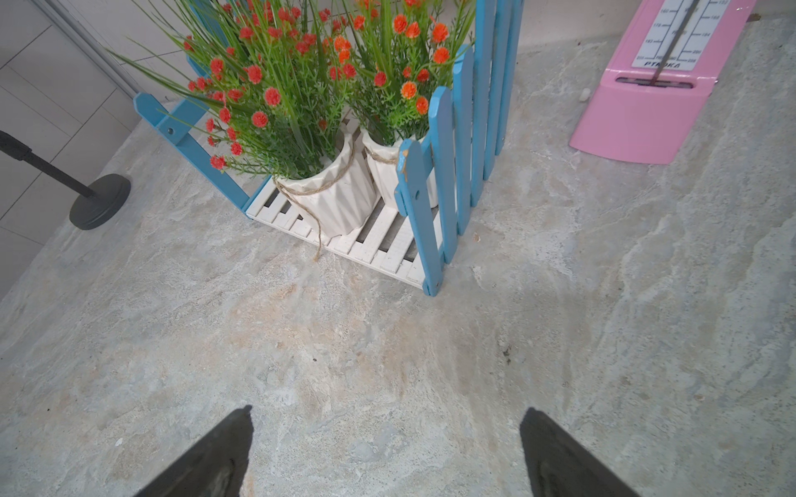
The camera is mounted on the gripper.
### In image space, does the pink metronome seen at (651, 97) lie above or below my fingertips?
Above.

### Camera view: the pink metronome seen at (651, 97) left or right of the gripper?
Right.

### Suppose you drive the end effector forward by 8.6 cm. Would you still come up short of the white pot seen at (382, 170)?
Yes.

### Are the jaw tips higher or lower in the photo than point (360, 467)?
Higher.

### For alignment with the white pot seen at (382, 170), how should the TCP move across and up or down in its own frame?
0.7 cm left, then 4.0 cm up.

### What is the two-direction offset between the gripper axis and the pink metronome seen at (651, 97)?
23.2 cm right, then 9.8 cm up.

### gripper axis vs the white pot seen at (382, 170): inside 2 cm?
No.

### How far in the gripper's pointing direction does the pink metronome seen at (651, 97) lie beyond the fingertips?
22.1 cm.

